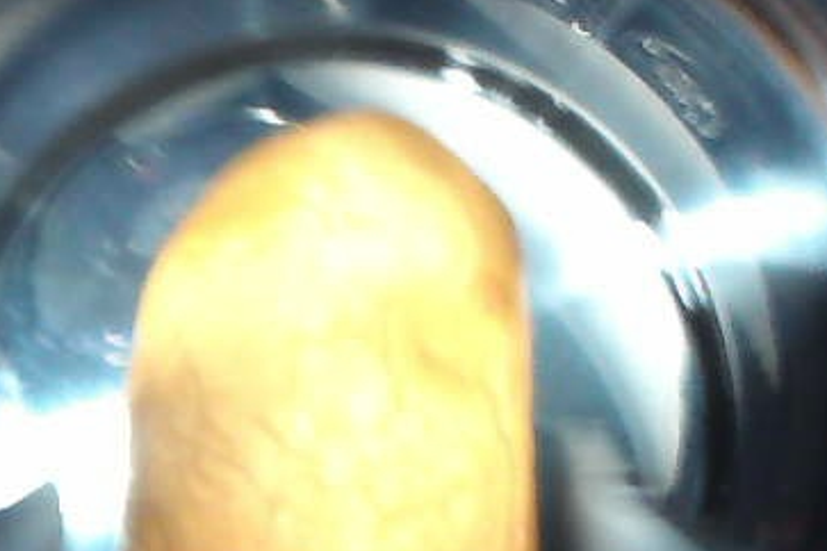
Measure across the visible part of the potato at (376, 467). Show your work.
Physical size ≈ 4.4 cm
Edges: (130, 467), (534, 467)
Apparent size = 534 - 130 = 404 px
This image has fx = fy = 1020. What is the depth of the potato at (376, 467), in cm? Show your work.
Distance = focal length * physical size / apparent size = 1020 * 4.4 / 404 = 11.1 cm
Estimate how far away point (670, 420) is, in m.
0.18
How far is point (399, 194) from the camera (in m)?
0.11
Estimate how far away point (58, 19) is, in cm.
17.0
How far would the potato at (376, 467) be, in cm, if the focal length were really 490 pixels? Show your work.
Distance = focal length * physical size / apparent size = 490 * 4.4 / 404 = 5.3 cm
